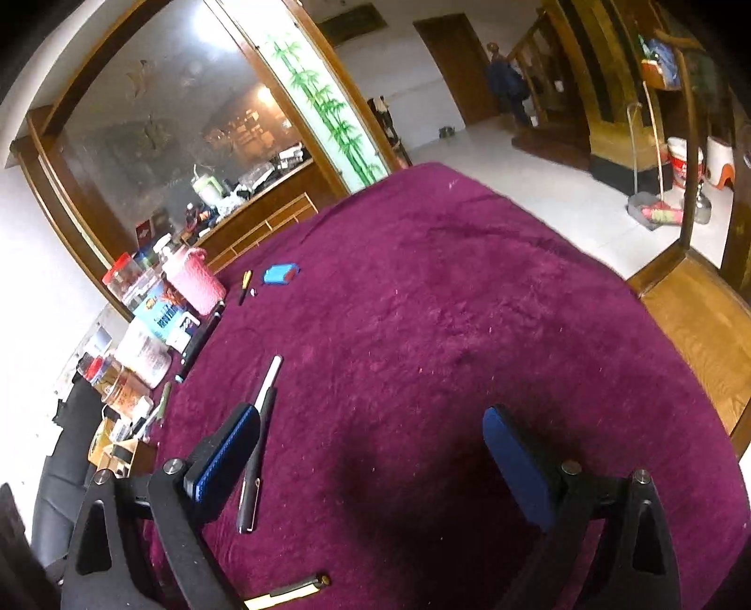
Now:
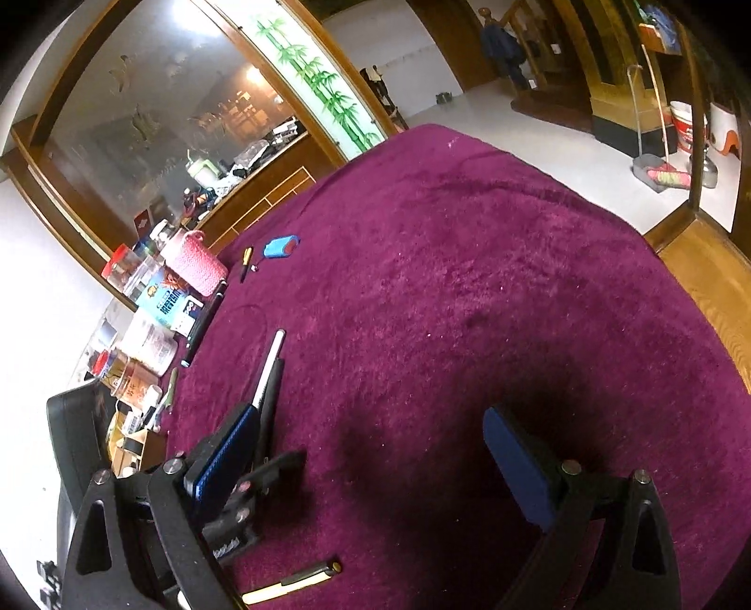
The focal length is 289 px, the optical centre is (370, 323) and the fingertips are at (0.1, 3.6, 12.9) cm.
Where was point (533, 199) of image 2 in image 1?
[525, 246]
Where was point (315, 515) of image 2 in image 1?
[305, 532]
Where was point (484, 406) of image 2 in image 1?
[471, 434]
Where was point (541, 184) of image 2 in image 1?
[533, 231]
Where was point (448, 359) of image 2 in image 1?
[438, 393]
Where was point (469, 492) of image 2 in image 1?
[453, 513]
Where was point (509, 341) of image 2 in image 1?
[494, 379]
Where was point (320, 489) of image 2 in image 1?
[311, 508]
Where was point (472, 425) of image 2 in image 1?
[458, 454]
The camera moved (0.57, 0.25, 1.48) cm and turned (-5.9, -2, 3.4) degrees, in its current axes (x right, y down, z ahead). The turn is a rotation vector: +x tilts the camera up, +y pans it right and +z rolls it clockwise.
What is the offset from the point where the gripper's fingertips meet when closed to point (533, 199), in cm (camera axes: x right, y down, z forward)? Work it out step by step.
In image 1: (525, 246)
Lens distortion: too large to triangulate
Estimated depth ≈ 19.2 cm
Right of the camera ≈ 13.3 cm
Down from the camera ≈ -10.1 cm
From the fingertips = (right, down, depth) − fingertips = (13.3, -10.1, 19.2) − (0.1, 3.6, 12.9) = (13.2, -13.7, 6.3) cm
Between the fingers? no
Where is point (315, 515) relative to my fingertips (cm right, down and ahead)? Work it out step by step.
In image 1: (305, 532)
Lens distortion: too large to triangulate
Estimated depth ≈ 14.7 cm
Right of the camera ≈ -3.4 cm
Down from the camera ≈ 11.8 cm
From the fingertips = (right, down, depth) − fingertips = (-3.4, 11.8, 14.7) − (0.1, 3.6, 12.9) = (-3.5, 8.2, 1.8) cm
Between the fingers? no
